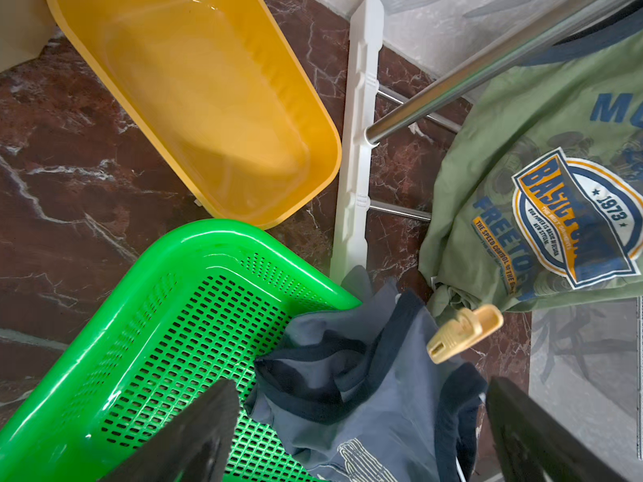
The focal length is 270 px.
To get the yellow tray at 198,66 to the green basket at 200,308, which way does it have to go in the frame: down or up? Down.
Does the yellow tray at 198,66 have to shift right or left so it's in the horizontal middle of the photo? Right.
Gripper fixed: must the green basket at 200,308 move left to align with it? No.
